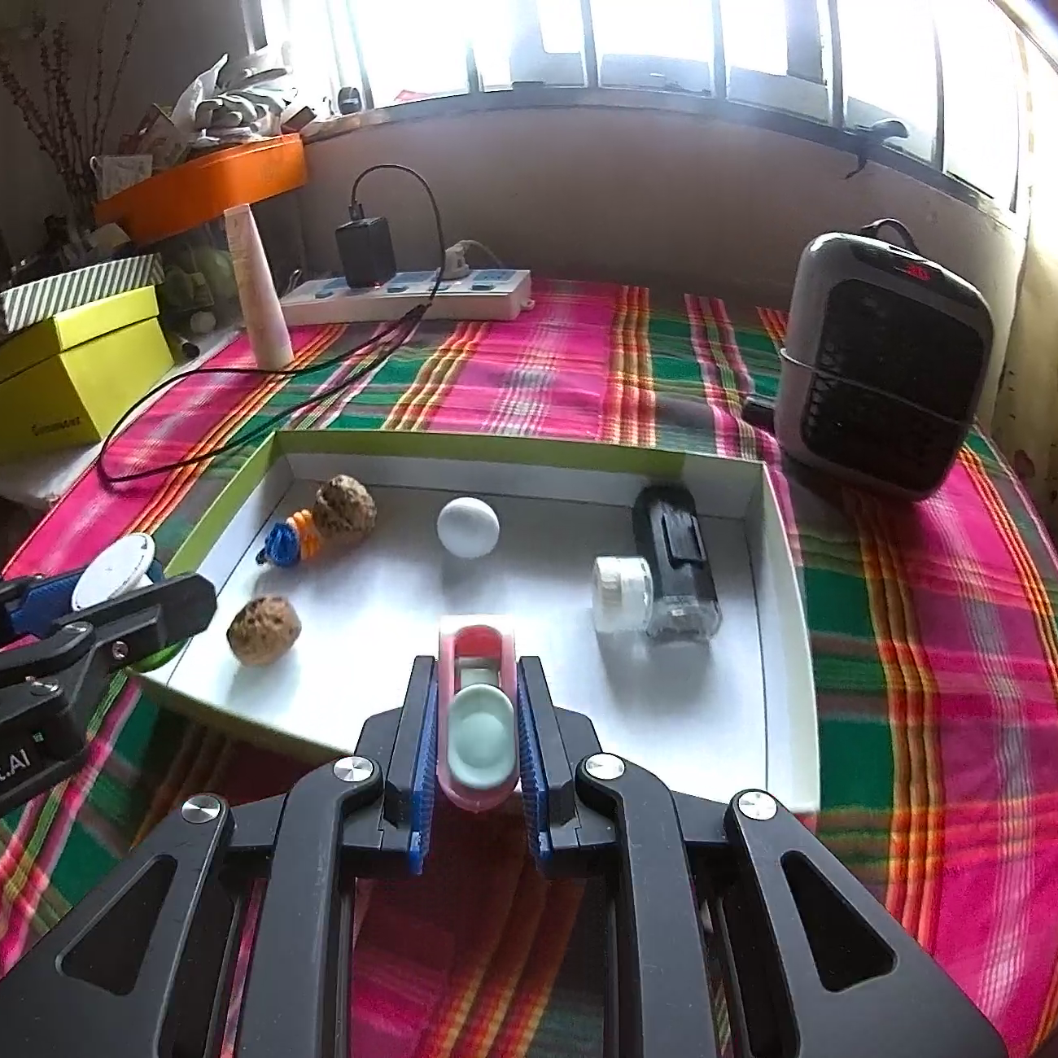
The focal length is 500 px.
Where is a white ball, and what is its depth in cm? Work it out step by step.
Location: (468, 526)
Edge pixels: (437, 520), (499, 536)
Apparent size = √((499 − 437)² + (536 − 520)²) = 64 px
Actual size ≈ 2.6 cm
Distance from the camera = focal length × actual size ÷ apparent size = 500 × 2.6 ÷ 64 = 20.3 cm
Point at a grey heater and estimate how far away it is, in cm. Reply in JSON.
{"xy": [881, 366], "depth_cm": 16.6}
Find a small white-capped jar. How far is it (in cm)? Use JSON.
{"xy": [622, 592], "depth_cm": 16.5}
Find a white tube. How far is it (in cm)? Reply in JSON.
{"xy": [259, 285], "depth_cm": 33.0}
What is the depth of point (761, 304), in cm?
40.6
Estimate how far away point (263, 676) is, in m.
0.184
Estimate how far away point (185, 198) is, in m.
0.379
